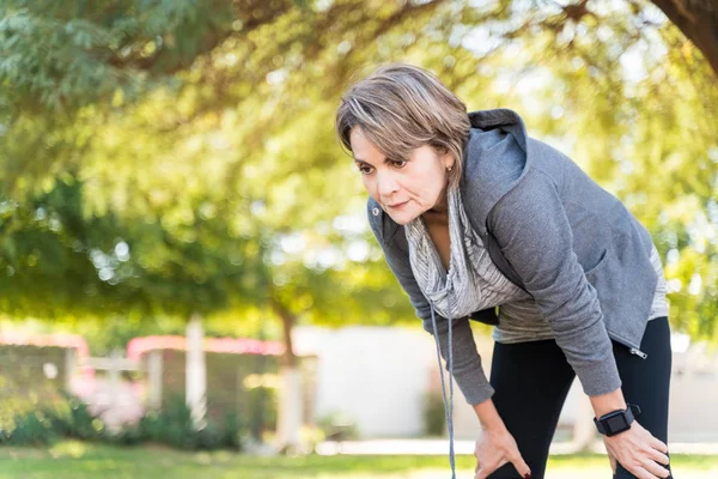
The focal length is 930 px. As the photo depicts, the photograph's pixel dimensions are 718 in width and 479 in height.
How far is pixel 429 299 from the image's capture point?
1.94 m

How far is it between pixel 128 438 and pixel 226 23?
26.4ft

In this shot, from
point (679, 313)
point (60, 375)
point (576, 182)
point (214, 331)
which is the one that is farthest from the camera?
point (214, 331)

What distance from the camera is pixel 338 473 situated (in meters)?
7.57

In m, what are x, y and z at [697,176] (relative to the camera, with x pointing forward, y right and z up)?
(4.51, 1.63, 0.30)

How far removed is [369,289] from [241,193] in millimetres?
3296

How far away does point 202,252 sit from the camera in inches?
378

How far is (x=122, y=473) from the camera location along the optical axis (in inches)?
283

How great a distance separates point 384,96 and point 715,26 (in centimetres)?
198

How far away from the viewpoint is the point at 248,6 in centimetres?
383

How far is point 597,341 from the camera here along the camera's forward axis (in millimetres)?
1785

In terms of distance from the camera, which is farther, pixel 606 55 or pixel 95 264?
pixel 95 264

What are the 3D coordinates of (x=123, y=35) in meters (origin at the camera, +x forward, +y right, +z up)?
(3.25, -0.82, 0.71)

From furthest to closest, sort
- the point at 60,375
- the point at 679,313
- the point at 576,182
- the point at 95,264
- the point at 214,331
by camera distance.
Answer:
the point at 214,331 > the point at 60,375 > the point at 95,264 > the point at 679,313 > the point at 576,182

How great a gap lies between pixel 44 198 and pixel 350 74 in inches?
162

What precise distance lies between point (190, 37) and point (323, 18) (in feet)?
3.39

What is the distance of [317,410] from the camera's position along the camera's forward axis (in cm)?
1805

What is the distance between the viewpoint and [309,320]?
43.2 ft

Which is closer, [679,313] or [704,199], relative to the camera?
[704,199]

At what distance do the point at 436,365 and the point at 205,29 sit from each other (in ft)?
51.6

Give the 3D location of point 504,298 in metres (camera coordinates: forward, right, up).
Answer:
(1.97, 0.31, -0.12)

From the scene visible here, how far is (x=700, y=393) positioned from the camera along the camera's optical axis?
14.1 m

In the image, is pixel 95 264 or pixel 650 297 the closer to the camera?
pixel 650 297
